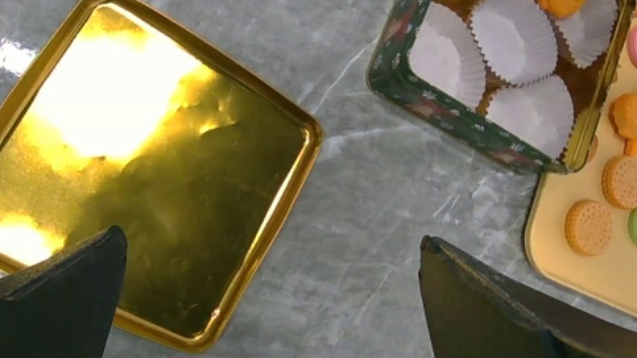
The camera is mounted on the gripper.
Question: If the gripper heads right from where it is now, is it moving away from the tray at pixel (136,128)?
A. Yes B. No
Answer: A. Yes

Question: relative to the round brown cookie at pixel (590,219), is the tray at pixel (136,128) left or right in the picture?
A. right B. left
Answer: B. left

Question: To bring the tray at pixel (136,128) over to the round brown cookie, does the robot need to move it down or up in the image?
A. up B. down
Answer: B. down

